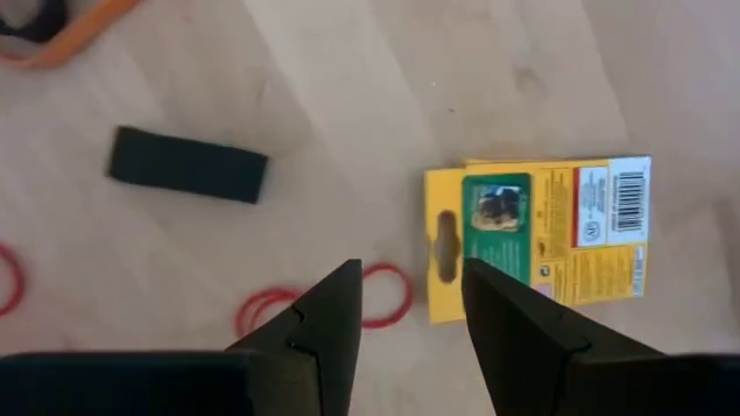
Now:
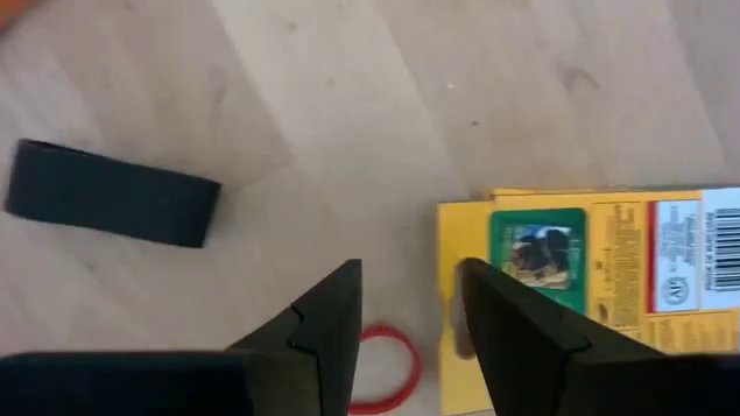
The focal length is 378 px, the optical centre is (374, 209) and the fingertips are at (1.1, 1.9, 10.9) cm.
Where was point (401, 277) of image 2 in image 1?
[398, 227]
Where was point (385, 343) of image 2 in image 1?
[384, 276]
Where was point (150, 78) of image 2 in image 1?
[207, 73]
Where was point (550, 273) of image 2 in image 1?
[505, 219]
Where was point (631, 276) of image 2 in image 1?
[561, 221]
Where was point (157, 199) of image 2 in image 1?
[223, 168]
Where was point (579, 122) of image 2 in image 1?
[527, 109]
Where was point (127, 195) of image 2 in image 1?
[200, 165]
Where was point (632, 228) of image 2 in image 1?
[562, 187]
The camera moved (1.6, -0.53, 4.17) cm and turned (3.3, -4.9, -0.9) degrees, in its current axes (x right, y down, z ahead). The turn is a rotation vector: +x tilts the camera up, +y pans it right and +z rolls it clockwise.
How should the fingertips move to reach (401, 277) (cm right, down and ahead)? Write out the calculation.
Same point in image 1: (398, 227)
Lens distortion: small
With the camera's turn undone = (398, 227) rotated by (-3.3, 4.9, 0.9) degrees = (430, 250)
Disparity in x = 430 - 401 = 29 px
Pixels from centre = 430 - 374 = 56 px
Depth = (focal length * move right - pixels from centre * move ahead) / disparity = (378 * 1.6 - 56 * 4.17) / 29 = (604.8 - 233.52) / 29 = 371.28 / 29 = 12.8 cm
Right of the camera = (x - centre x) * depth / focal length = (401 - 374) * 12.8 / 378 = 0.9 cm
Down from the camera = (y - centre y) * depth / focal length = (277 - 209) * 12.8 / 378 = 2.3 cm
Offset = (right, down, depth) - fingertips = (0.9, 2.3, 12.8) - (1.1, 1.9, 10.9) = (-0.2, 0.4, 1.9) cm
Between the fingers? no
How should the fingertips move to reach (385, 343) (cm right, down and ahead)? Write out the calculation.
Same point in image 1: (384, 276)
Lens distortion: small
With the camera's turn undone = (384, 276) rotated by (-3.3, 4.9, 0.9) degrees = (416, 300)
Disparity in y = 300 - 343 = -43 px
Pixels from centre = 300 - 209 = 91 px
Depth = (focal length * move down - pixels from centre * move ahead) / disparity = (378 * (-0.53) - 91 * 4.17) / (-43) = (-200.34 - 379.47) / (-43) = -579.81 / (-43) = 13.5 cm
Right of the camera = (x - centre x) * depth / focal length = (385 - 374) * 13.5 / 378 = 0.4 cm
Down from the camera = (y - centre y) * depth / focal length = (343 - 209) * 13.5 / 378 = 4.8 cm
Offset = (right, down, depth) - fingertips = (0.4, 4.8, 13.5) - (1.1, 1.9, 10.9) = (-0.7, 2.9, 2.6) cm
Between the fingers? no
